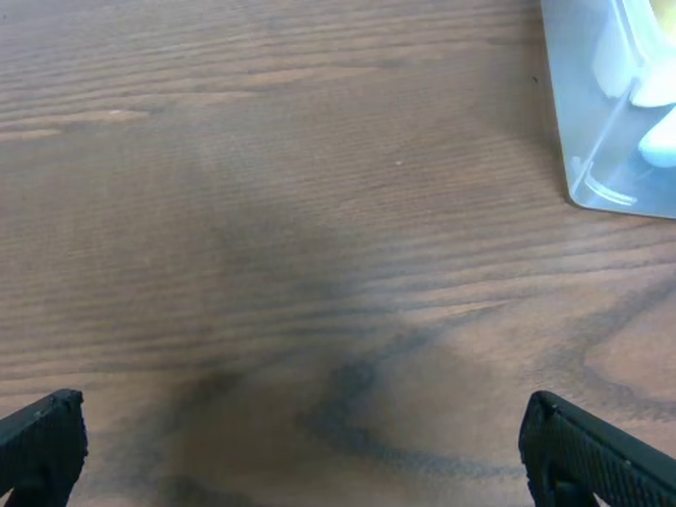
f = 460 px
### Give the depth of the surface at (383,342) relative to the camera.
roughly 22.1cm

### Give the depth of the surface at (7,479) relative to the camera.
roughly 7.0cm

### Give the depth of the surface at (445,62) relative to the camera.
roughly 32.1cm

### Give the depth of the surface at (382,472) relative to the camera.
roughly 19.3cm

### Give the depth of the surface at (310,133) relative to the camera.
roughly 28.8cm

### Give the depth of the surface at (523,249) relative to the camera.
roughly 24.7cm

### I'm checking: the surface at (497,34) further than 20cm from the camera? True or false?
true

